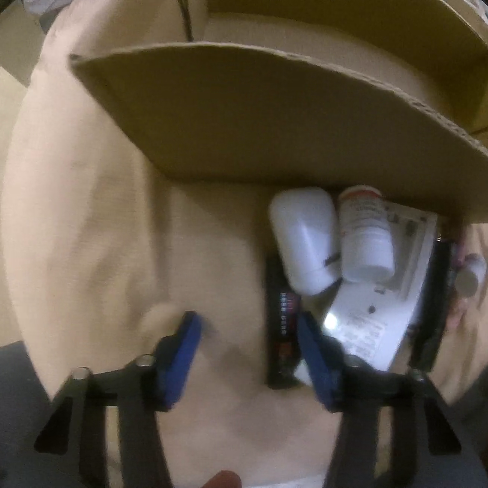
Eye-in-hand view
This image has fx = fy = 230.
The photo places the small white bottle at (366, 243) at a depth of 9.5 cm.
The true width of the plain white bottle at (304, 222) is 3.0 cm.
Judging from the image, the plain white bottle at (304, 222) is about 5.2 cm long.
